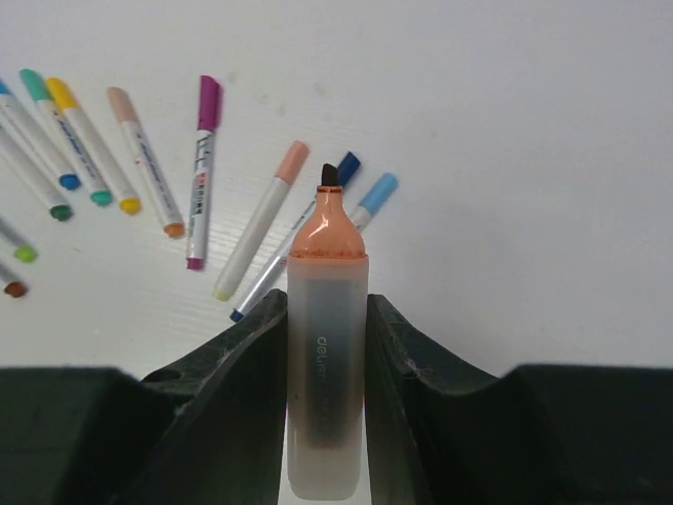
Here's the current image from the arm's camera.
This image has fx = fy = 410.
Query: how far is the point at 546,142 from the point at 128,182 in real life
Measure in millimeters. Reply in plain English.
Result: The distance is about 300mm.
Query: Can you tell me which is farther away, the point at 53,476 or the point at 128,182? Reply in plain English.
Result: I think the point at 128,182.
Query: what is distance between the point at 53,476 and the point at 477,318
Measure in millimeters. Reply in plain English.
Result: Just about 274mm.
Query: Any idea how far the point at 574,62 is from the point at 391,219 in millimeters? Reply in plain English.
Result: approx 177mm
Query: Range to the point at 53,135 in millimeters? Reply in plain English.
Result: I'd estimate 303mm.
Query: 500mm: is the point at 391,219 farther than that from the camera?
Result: no
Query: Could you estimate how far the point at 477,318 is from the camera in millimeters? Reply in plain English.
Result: 275mm from the camera.
